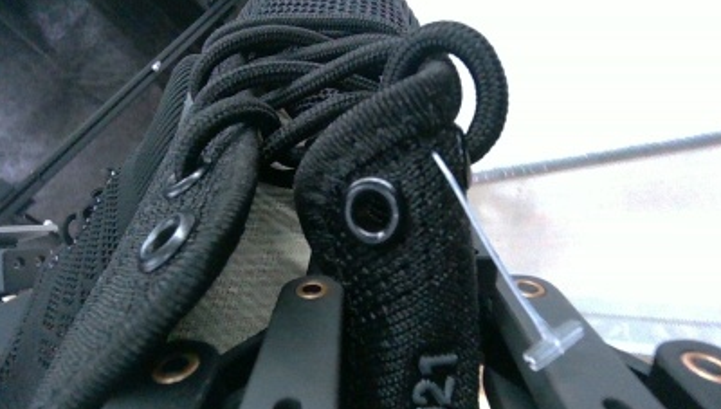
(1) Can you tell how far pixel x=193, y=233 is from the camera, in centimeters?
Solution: That's 6.8 cm.
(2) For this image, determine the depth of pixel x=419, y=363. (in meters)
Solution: Roughly 0.071 m.
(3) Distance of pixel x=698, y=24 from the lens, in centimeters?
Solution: Somewhere near 41.1 cm.
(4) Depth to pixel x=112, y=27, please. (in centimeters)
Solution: I'd estimate 114.8 cm.
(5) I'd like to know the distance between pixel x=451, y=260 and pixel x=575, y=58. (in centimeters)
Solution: Just about 55.1 cm.
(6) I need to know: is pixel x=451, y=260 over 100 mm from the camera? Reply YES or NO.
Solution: NO
